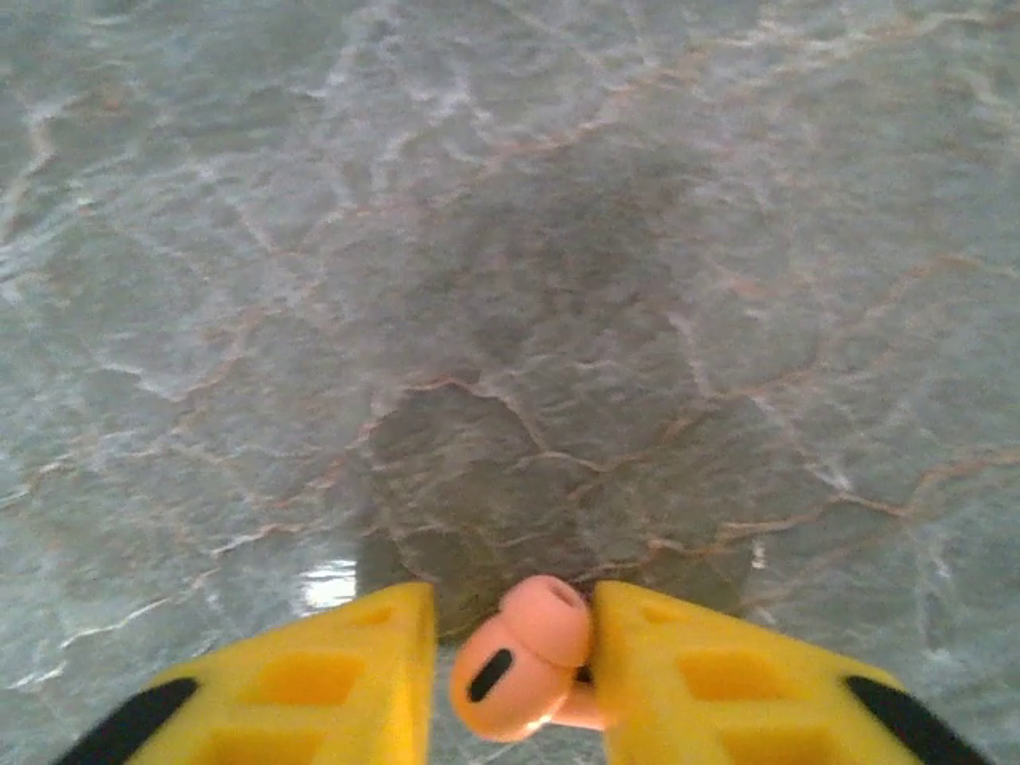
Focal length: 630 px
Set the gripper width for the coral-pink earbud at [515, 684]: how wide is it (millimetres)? 19 mm
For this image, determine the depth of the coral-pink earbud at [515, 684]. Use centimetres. 8 cm
